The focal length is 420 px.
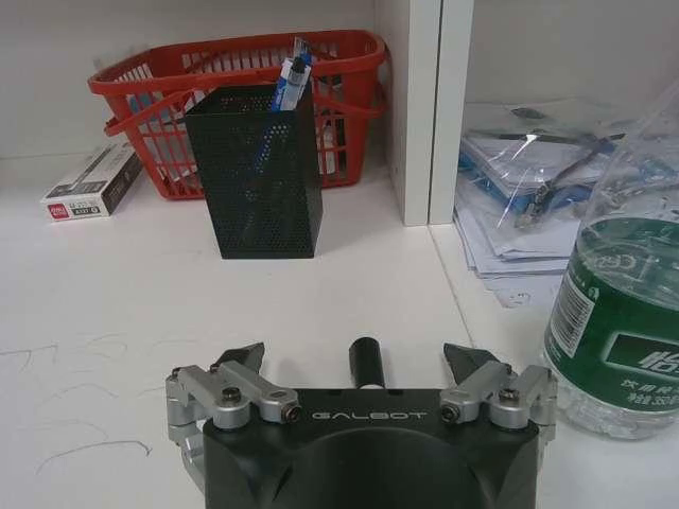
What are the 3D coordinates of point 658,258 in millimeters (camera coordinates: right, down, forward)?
(101, 0, 128)

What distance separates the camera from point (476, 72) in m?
0.495

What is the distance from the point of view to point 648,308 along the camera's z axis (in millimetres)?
136

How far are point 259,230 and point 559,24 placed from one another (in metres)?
0.427

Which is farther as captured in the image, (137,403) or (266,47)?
(266,47)

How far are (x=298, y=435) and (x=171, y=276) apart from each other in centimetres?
22.4

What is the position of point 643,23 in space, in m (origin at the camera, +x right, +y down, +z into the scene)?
(0.350, -0.265, 0.465)

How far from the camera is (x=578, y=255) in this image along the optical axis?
15.7cm

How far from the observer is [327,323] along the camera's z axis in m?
0.254

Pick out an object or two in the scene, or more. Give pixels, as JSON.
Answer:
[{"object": "water bottle", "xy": [621, 306]}, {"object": "black mesh cup", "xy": [257, 170]}]

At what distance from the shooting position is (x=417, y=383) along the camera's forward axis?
214mm

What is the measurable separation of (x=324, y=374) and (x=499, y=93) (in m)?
0.444

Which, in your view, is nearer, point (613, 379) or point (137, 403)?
point (613, 379)

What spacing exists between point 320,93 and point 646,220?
25.5cm

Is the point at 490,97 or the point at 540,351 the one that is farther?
the point at 490,97

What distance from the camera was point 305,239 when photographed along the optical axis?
0.987 feet

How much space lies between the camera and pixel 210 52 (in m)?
0.461

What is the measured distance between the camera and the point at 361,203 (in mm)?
373
